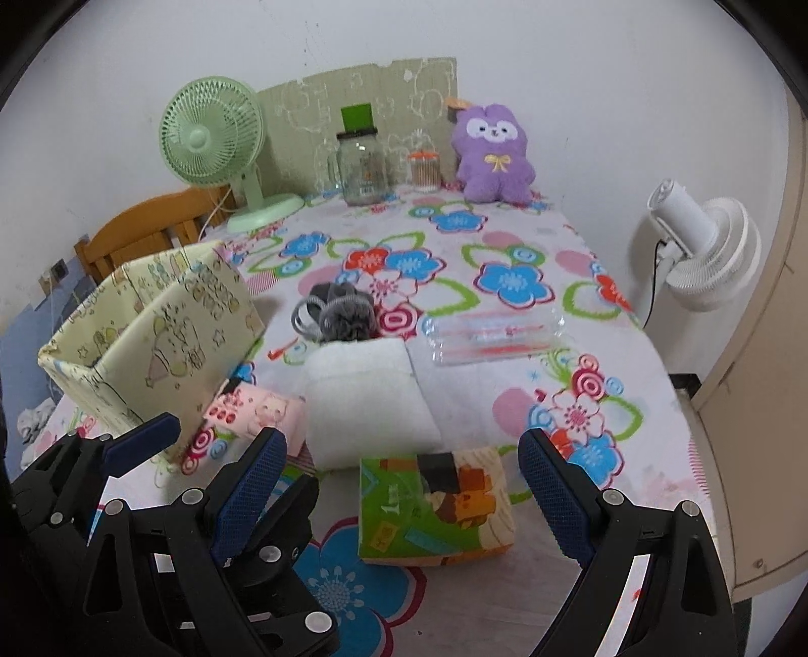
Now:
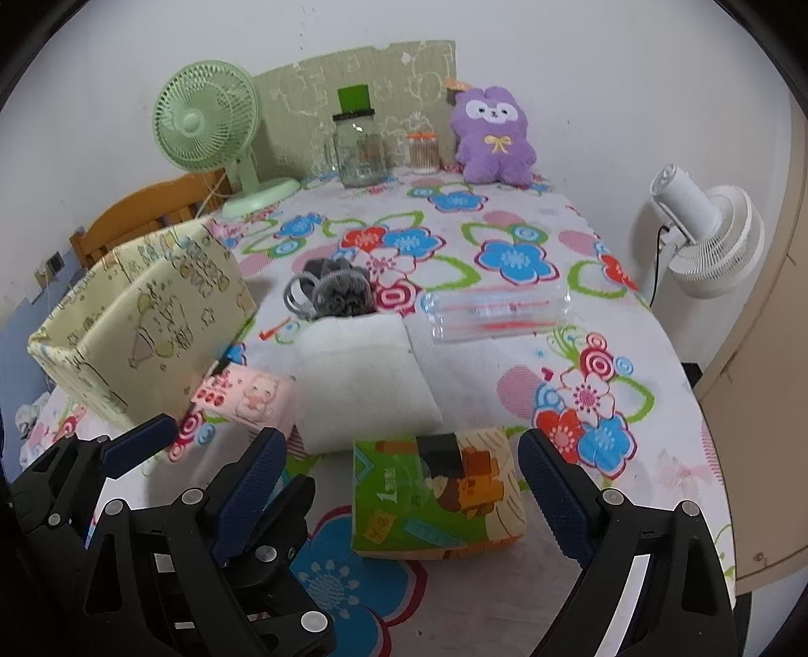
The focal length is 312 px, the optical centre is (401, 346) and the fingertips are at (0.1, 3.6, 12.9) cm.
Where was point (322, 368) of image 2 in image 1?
[330, 390]
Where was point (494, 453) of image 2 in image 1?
[488, 470]
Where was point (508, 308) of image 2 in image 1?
[504, 333]
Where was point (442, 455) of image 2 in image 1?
[440, 472]
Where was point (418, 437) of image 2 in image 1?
[419, 456]
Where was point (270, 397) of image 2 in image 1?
[281, 416]
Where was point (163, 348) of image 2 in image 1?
[177, 368]
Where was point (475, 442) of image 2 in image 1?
[470, 460]
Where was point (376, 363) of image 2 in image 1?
[380, 386]
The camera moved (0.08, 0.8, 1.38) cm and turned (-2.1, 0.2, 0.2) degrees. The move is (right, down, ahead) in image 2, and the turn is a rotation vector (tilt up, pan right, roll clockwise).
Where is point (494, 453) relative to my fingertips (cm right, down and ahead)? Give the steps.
Match in image 1: (488, 470)
Lens distortion: small
Corrected for the turn = (488, 470) rotated by (2.1, -0.2, -0.2) degrees = (486, 457)
Shift in x = 486 − 494 = -8 px, too small to triangulate
Depth by eye ≈ 12.8 cm
Right of the camera ≈ 4.1 cm
Down from the camera ≈ 4.7 cm
From the fingertips = (right, down, depth) − fingertips = (4.1, 4.7, 12.8) − (0.1, 3.6, 12.9) = (4.0, 1.1, -0.1) cm
Between the fingers? maybe
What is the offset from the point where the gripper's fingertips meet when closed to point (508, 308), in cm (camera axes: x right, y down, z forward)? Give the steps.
Match in image 1: (504, 333)
Lens distortion: too large to triangulate
Depth by eye ≈ 20.1 cm
Right of the camera ≈ 7.2 cm
Down from the camera ≈ -2.5 cm
From the fingertips = (right, down, depth) − fingertips = (7.2, -2.5, 20.1) − (0.1, 3.6, 12.9) = (7.1, -6.1, 7.2) cm
Between the fingers? no
